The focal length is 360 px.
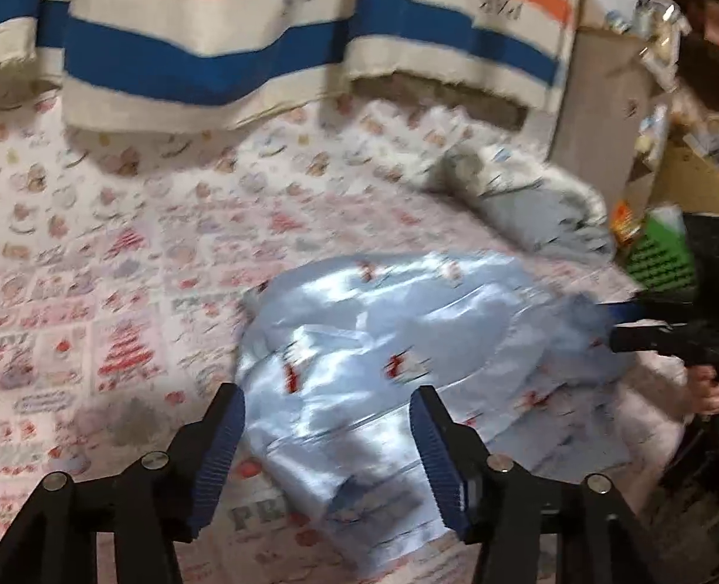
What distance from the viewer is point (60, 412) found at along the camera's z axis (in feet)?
0.48

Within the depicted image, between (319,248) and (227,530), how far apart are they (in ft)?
0.91

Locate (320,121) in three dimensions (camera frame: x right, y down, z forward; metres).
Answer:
(-0.049, -0.230, 0.446)

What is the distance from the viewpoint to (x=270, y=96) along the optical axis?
385 millimetres

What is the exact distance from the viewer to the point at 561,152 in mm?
700

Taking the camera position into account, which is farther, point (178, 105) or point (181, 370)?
point (178, 105)

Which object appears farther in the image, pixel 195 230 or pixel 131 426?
pixel 195 230

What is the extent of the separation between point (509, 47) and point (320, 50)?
13.16 inches

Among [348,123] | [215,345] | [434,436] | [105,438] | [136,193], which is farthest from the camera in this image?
[348,123]

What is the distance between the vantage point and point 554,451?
7.73 inches

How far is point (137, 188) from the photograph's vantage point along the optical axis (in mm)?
374

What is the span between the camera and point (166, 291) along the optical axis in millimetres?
249

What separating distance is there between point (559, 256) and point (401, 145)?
300 millimetres

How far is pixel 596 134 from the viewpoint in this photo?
0.61m

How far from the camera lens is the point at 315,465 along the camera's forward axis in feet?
0.47

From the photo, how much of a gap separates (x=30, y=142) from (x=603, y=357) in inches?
25.05

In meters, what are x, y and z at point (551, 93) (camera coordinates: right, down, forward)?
(0.388, -0.388, 0.558)

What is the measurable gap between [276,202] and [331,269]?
246 mm

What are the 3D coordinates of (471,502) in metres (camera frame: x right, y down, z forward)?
(0.026, 0.046, 0.067)

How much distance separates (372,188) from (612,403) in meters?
0.45

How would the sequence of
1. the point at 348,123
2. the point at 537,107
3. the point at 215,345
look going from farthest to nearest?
the point at 537,107
the point at 348,123
the point at 215,345

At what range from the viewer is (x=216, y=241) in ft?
1.08

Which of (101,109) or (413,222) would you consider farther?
(413,222)
